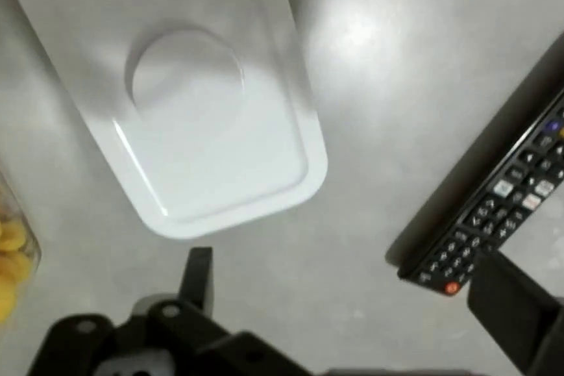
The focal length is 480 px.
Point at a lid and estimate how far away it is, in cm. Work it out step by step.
Position in the image: (171, 45)
Endpoints: (80, 112), (301, 56)
Size in pixels = √((301 − 80)² + (112 − 56)²) = 228 px
Physical size ≈ 11.9 cm
Distance from the camera = focal length × physical size / size in pixels = 480 × 11.9 / 228 = 25.1 cm
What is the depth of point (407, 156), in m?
0.30
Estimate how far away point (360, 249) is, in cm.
34.0
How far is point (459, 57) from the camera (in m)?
0.27
